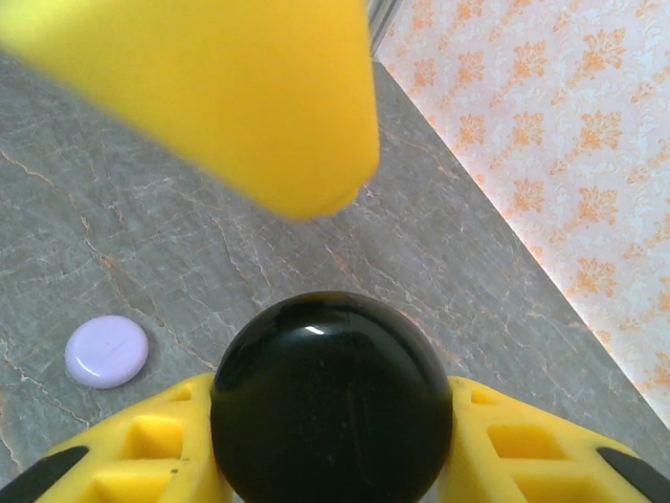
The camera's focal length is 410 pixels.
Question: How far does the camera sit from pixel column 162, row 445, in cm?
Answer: 7.0

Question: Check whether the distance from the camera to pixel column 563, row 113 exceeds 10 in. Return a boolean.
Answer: True

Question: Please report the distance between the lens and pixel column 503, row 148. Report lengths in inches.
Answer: 24.3

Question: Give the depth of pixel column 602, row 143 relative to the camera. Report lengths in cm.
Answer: 51.2

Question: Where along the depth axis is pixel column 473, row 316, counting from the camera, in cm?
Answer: 45.5

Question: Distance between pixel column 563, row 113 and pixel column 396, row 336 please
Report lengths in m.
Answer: 0.582

